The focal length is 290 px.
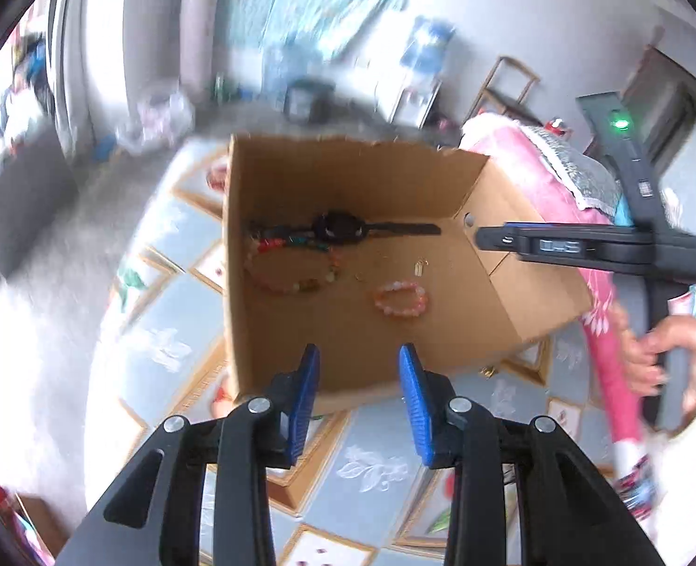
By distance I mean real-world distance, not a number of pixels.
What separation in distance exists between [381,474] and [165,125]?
1638 mm

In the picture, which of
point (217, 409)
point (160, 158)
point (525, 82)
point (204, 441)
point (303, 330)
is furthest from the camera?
point (525, 82)

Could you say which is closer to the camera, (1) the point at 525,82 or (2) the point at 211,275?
(2) the point at 211,275

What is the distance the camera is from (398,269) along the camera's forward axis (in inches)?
13.86

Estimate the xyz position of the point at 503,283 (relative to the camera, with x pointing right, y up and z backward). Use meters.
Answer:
(0.210, 0.000, -0.350)

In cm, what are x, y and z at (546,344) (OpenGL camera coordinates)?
(31.3, -9.7, -36.9)

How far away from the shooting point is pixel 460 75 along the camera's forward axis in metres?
1.635

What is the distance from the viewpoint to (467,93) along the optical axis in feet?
5.796

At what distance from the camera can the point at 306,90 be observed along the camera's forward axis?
1.389m

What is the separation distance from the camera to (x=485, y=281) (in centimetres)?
36.9

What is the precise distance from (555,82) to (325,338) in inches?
112.12

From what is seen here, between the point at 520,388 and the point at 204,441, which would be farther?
the point at 520,388

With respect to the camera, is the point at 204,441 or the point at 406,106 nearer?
the point at 204,441

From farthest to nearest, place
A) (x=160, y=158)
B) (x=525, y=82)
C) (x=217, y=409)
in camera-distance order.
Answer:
(x=525, y=82), (x=160, y=158), (x=217, y=409)

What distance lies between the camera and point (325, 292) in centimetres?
31.5

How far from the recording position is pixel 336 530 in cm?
19.8

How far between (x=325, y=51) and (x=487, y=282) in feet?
6.167

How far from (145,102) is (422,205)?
1651 mm

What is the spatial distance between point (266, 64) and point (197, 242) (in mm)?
1754

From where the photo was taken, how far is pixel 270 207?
12.84 inches

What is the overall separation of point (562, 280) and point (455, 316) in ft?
0.464

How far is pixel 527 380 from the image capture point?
329 millimetres

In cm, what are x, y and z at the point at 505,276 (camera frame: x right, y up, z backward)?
(21.1, 1.0, -34.3)
